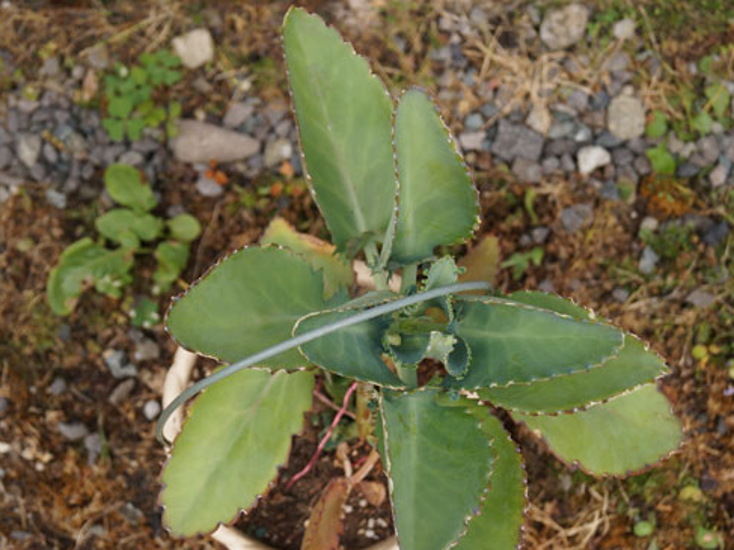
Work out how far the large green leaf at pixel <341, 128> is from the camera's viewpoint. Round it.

65 cm

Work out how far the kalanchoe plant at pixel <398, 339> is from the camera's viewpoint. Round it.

64 cm

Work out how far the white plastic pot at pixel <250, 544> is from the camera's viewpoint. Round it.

82 cm

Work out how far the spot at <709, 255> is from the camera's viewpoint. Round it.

93 cm

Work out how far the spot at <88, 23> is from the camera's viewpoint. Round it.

97 cm

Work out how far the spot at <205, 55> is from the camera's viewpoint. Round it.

96 cm

